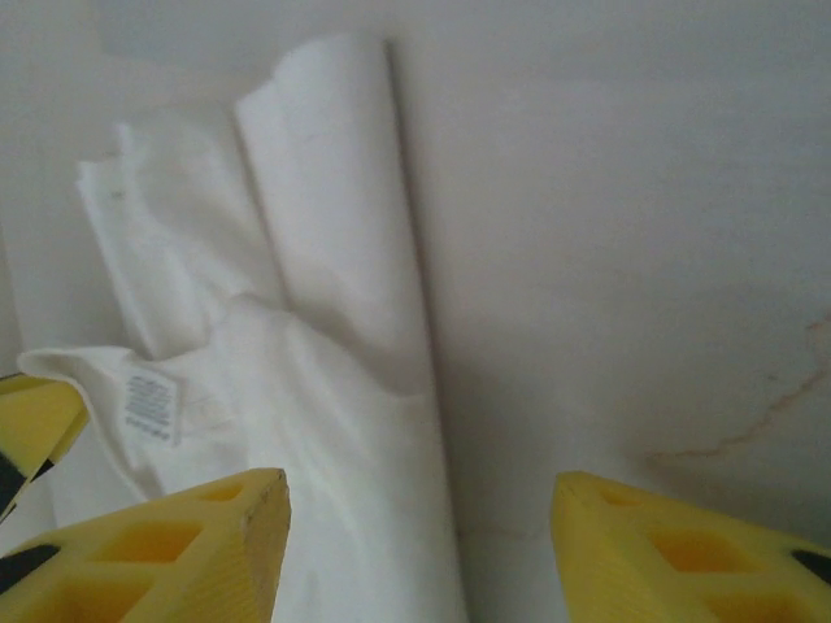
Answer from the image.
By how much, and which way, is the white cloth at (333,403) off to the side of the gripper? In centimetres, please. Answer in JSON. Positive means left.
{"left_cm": 2.1}
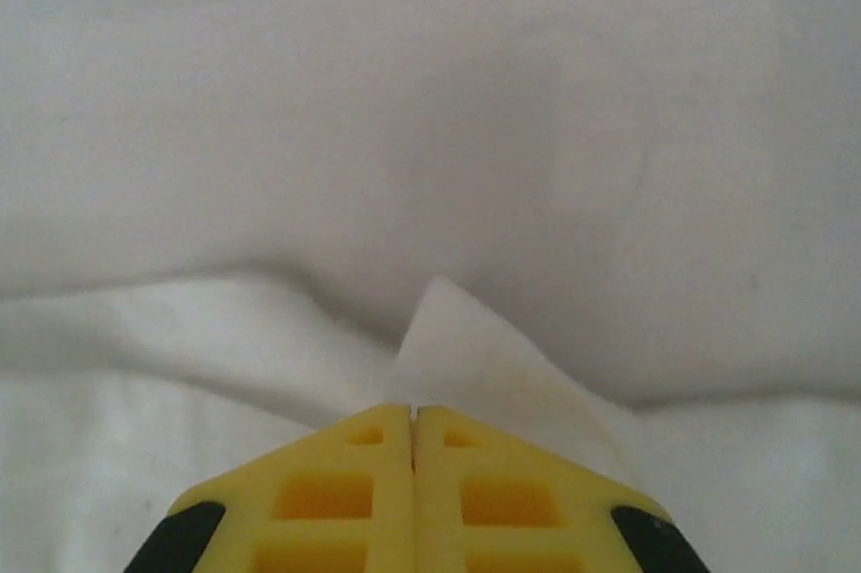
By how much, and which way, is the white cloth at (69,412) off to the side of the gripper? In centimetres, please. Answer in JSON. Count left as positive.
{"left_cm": 7.4}
